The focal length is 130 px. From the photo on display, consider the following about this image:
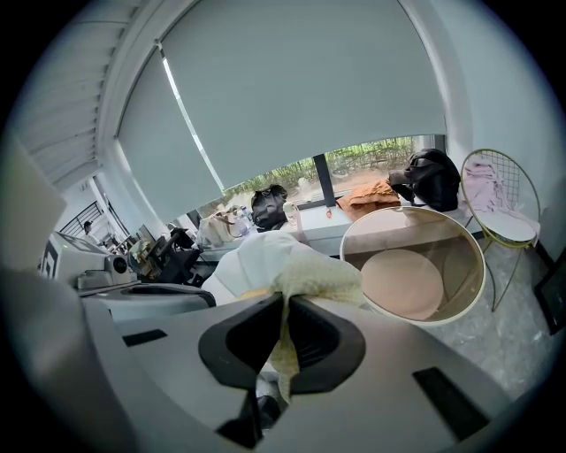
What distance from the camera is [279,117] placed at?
2.181ft

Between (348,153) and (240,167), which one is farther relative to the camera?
(348,153)

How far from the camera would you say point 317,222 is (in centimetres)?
89.0

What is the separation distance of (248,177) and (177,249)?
152.9 cm

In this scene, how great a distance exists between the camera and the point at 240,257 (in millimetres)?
950

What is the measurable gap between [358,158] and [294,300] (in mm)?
1315

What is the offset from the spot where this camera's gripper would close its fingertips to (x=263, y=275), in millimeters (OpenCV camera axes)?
(-147, 275, 757)

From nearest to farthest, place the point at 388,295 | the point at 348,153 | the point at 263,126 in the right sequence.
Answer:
1. the point at 388,295
2. the point at 263,126
3. the point at 348,153

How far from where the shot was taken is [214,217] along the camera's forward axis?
1104 mm

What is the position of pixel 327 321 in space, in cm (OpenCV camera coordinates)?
(2.4, 5.5, 6.6)

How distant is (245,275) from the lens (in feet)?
2.959

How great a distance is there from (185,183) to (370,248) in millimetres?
1722

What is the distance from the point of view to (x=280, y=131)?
71.7 cm

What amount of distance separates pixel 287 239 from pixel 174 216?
5.737 feet

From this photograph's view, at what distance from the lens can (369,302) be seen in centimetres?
33.5

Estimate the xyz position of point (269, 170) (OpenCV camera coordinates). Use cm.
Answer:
(-11.6, -40.1, 89.0)

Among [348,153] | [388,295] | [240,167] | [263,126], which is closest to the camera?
[388,295]

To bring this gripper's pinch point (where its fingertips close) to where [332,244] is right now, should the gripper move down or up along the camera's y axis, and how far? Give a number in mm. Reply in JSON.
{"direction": "down", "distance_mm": 68}

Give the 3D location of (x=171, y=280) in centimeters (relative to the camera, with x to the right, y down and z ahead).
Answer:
(-94.7, 44.4, 85.3)

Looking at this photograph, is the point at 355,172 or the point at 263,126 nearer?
the point at 263,126

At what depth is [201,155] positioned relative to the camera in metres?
0.933

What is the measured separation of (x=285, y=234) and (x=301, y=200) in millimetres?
451

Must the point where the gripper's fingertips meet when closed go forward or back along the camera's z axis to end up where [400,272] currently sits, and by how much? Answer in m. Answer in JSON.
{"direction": "forward", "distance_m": 0.448}

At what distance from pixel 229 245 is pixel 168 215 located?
1.307m

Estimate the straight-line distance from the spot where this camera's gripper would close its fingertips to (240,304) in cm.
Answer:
3.4

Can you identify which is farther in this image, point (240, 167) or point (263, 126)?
point (240, 167)

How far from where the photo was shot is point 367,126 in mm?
571
